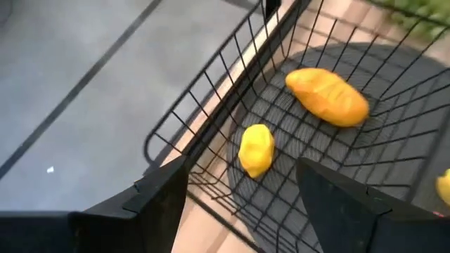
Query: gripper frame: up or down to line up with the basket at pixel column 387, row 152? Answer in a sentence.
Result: To aim directly at the basket at pixel column 387, row 152, the end effector must shift, in its own frame, down.
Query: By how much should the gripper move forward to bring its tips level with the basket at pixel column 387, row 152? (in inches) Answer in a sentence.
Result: The gripper's remaining advance to be level with the basket at pixel column 387, row 152 is 7.1 in.
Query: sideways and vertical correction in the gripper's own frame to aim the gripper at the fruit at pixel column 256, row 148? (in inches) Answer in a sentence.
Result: The alignment correction needed for the fruit at pixel column 256, row 148 in gripper coordinates is 1.1 in to the right and 2.7 in down.
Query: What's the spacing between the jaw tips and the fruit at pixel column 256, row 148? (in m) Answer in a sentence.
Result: The Euclidean distance from the gripper fingertips to the fruit at pixel column 256, row 148 is 0.183 m.
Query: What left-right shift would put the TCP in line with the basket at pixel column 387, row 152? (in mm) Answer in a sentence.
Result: For the fingers to line up with the basket at pixel column 387, row 152, the hand should shift 207 mm to the right.
